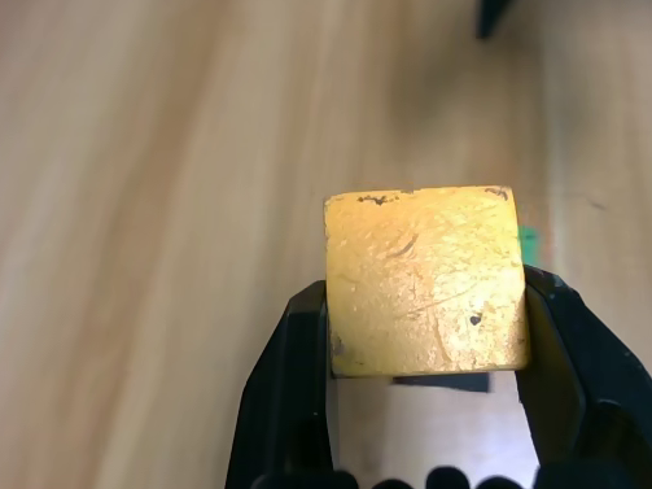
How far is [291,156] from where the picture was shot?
0.32 meters

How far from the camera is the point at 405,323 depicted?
4.04 inches

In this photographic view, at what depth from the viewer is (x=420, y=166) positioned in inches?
11.94

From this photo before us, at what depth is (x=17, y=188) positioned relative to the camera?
32.2 cm

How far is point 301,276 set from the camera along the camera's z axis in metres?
0.28

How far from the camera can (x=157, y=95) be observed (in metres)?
0.35

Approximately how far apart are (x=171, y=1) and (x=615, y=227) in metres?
0.33

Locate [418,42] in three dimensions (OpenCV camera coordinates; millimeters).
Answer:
(62, -135, 347)

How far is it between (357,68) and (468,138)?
8.9 cm

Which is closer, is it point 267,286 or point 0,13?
point 267,286

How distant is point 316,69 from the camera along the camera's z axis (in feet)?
1.13

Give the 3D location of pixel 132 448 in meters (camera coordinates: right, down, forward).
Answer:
(-0.093, 0.098, 0.246)

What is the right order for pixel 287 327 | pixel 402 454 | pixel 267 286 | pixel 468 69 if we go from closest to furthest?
pixel 287 327 < pixel 402 454 < pixel 267 286 < pixel 468 69

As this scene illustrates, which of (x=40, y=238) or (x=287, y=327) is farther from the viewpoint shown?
(x=40, y=238)

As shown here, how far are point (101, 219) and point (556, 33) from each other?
0.31 metres

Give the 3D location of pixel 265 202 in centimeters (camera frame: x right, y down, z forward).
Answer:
(-3.5, -2.4, 30.3)

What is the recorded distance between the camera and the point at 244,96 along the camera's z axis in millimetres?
339

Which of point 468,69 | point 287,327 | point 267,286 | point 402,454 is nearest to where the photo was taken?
point 287,327

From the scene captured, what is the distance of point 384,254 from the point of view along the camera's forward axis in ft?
0.35

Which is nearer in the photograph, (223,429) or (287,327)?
(287,327)

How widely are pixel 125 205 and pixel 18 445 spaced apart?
0.454ft

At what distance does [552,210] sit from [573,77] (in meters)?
0.10
